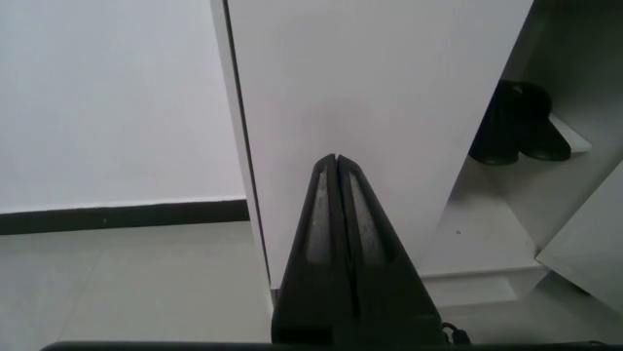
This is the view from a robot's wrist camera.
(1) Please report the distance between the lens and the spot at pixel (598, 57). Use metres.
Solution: 0.444
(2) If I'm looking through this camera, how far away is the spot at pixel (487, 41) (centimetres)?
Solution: 26.2
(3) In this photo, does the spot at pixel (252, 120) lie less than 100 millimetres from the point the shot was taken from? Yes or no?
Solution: No
